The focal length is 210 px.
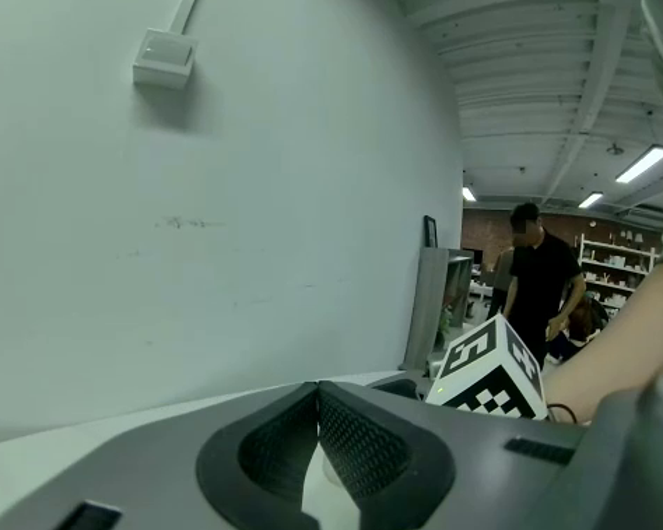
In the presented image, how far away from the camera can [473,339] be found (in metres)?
0.16

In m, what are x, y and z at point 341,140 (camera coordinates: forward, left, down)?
(0.523, -0.030, -0.330)

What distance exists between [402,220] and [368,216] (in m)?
0.23

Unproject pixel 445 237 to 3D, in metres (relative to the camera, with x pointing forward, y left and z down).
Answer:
(1.293, -0.737, -0.189)

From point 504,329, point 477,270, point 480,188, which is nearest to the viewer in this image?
point 504,329

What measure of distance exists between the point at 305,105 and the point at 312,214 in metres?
0.26

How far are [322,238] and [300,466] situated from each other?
0.46 metres

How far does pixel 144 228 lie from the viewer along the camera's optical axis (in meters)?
0.24

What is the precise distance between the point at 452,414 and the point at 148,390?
43.1 cm

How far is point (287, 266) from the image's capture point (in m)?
0.44

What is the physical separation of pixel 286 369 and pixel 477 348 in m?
0.44

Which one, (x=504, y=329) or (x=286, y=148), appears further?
(x=286, y=148)

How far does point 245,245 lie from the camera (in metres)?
0.37

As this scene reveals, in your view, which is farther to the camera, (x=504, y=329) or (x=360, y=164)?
(x=360, y=164)

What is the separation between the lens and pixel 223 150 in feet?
1.04

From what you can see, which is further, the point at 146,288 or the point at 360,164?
the point at 360,164

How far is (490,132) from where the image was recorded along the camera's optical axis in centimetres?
220.6

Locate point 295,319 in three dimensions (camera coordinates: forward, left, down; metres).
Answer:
(0.475, 0.083, 0.127)

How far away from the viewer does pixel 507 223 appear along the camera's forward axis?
4.74 metres

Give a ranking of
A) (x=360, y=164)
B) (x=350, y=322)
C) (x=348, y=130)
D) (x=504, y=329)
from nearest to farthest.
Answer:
1. (x=504, y=329)
2. (x=348, y=130)
3. (x=360, y=164)
4. (x=350, y=322)

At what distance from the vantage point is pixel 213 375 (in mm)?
337

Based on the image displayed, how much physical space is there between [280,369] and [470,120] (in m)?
3.16

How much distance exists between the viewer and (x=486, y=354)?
124 mm
